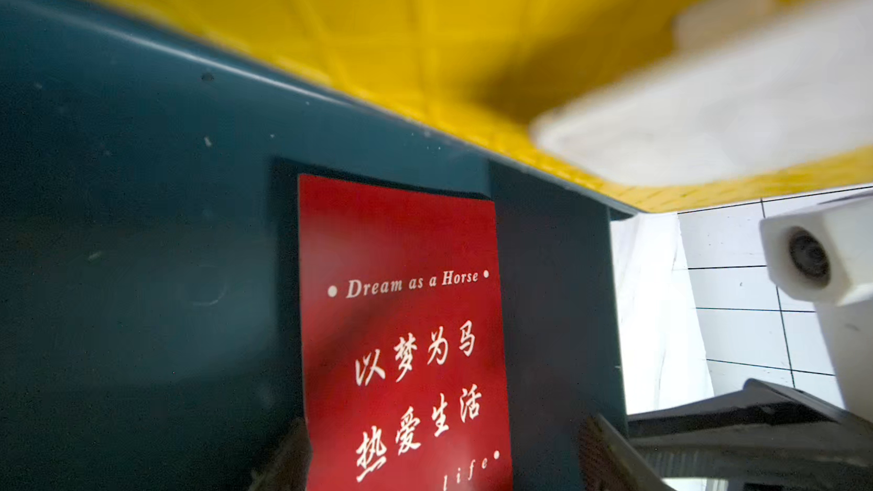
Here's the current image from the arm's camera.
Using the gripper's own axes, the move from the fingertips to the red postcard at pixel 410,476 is 1 cm left, 3 cm down and 1 cm forward.
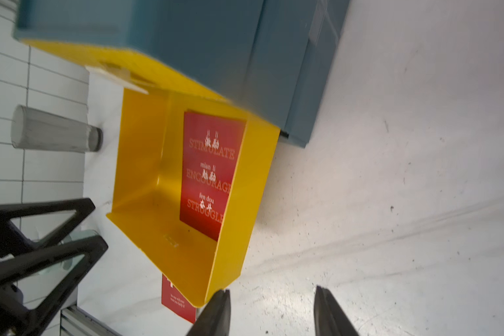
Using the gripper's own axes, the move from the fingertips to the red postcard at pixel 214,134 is 7 cm left, 1 cm up and 20 cm forward.
